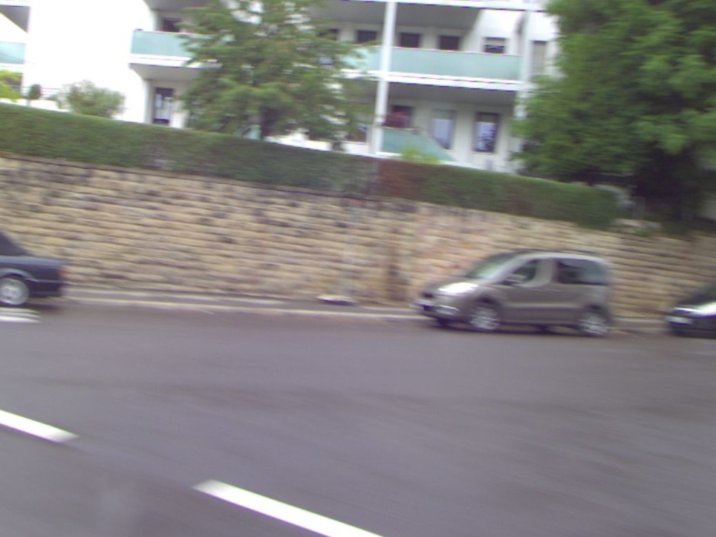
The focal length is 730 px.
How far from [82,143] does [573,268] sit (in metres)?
11.8

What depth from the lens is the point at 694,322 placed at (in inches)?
742

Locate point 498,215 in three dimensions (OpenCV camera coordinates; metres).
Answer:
(3.90, -1.47, 21.56)

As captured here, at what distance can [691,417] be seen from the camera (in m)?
9.27

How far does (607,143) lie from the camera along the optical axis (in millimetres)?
23116

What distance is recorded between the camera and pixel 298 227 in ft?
63.4

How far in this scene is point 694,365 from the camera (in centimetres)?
1341

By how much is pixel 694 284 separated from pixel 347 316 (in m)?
12.9

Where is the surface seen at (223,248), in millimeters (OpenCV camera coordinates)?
(-3455, -500, 18485)

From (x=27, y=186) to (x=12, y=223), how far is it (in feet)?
3.11

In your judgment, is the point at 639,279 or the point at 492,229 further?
the point at 639,279

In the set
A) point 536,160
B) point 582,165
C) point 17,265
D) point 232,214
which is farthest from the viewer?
point 536,160

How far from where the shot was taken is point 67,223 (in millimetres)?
17007

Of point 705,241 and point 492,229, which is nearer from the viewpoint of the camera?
point 492,229

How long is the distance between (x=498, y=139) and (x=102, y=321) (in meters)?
22.9

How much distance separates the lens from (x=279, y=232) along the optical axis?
752 inches

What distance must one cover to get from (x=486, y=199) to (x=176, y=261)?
9.18 metres

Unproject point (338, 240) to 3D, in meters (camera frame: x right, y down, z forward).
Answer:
(-0.58, -0.72, 19.76)

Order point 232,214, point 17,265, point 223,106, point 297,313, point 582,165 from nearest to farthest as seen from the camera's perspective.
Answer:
point 17,265 → point 297,313 → point 232,214 → point 223,106 → point 582,165

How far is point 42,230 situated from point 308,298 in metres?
6.94

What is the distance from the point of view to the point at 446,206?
21044mm

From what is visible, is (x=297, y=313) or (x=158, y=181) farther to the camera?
(x=158, y=181)

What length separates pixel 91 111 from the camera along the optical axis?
18.6 meters
